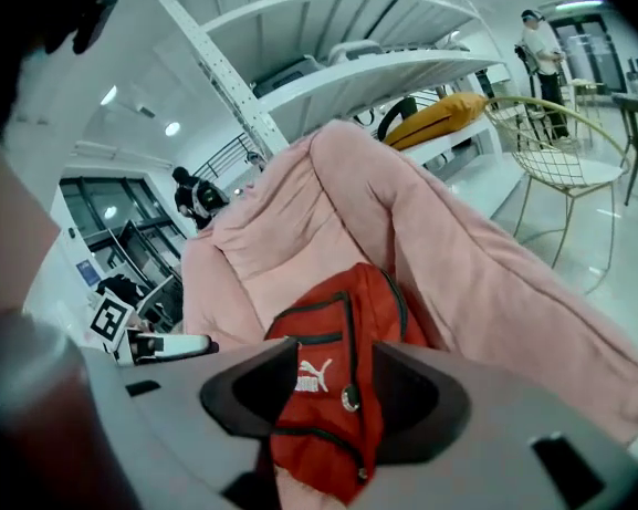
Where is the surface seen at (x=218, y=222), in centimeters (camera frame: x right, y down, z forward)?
(-29.1, -9.3, 44.6)

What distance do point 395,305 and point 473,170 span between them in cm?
166.3

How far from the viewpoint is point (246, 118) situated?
0.355 metres

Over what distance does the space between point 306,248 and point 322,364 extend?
0.895 feet

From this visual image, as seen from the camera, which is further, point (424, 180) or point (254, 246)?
point (254, 246)

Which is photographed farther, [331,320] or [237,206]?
[237,206]

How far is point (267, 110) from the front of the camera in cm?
35.3

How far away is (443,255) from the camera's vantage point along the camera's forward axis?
17.2 centimetres

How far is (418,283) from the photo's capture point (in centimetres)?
19.4

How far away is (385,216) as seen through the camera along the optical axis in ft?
0.904

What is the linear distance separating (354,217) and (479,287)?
252 mm

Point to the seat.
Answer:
(494,270)

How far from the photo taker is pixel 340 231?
1.261ft

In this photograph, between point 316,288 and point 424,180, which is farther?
point 316,288

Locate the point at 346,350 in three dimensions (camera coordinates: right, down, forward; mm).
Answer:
(36, 129, 205)

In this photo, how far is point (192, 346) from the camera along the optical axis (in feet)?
0.596

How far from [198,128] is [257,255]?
6203mm

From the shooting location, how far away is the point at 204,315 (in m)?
0.356
